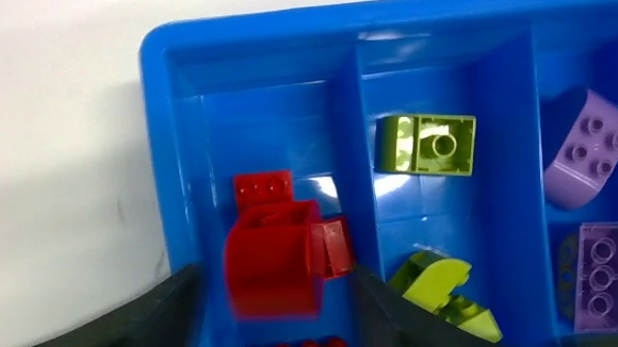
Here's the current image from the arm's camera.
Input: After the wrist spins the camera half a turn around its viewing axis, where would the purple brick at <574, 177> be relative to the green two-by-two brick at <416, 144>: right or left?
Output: left
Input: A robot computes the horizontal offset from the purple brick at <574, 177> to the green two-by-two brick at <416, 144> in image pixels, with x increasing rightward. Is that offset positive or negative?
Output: negative
